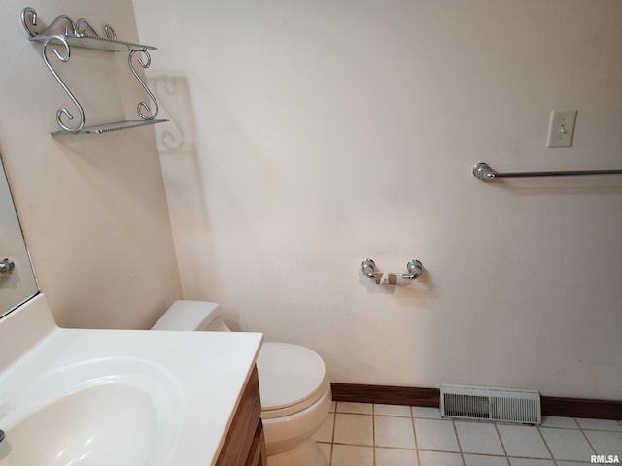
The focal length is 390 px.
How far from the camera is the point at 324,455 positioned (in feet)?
5.08

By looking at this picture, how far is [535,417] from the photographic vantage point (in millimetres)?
1661

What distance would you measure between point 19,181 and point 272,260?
93 cm

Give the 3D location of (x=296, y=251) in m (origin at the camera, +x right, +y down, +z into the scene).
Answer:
(-0.06, 0.08, 1.63)

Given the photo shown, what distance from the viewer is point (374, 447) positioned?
5.23 ft

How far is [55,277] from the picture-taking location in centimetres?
102

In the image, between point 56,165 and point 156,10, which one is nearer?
point 56,165

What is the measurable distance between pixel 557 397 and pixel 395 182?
1.18m

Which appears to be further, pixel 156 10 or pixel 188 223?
pixel 188 223

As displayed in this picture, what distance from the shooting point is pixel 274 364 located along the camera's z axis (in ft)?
4.69

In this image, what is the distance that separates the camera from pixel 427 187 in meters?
1.48

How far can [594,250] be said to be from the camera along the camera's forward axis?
1477mm

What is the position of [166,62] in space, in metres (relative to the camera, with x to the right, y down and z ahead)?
(-0.53, -0.63, 1.45)

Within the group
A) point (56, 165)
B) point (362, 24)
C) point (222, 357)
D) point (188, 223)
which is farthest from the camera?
point (188, 223)

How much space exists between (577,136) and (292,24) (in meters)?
1.06

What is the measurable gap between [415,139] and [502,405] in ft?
3.91

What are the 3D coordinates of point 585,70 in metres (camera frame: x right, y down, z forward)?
(0.90, -0.54, 1.29)

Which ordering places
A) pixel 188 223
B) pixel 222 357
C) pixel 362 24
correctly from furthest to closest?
1. pixel 188 223
2. pixel 362 24
3. pixel 222 357

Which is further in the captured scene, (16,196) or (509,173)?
(509,173)

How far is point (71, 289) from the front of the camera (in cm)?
108

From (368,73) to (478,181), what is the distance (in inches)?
22.0

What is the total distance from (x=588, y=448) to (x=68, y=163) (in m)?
2.08

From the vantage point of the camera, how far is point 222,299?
1749mm
